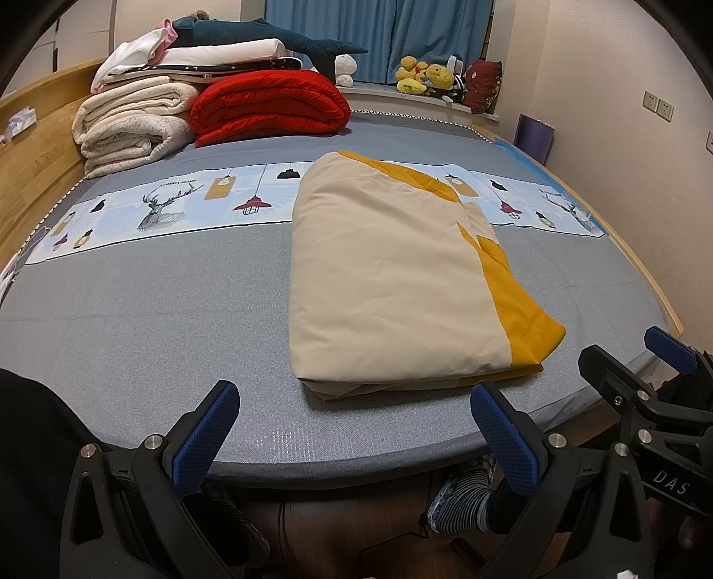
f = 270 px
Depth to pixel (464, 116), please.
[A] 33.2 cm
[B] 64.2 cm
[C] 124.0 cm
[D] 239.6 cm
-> C
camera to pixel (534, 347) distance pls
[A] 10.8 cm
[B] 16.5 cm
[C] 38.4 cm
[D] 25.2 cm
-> D
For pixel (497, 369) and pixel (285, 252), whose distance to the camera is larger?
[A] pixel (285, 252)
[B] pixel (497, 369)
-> A
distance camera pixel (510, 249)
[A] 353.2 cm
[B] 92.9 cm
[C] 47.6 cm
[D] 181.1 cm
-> C
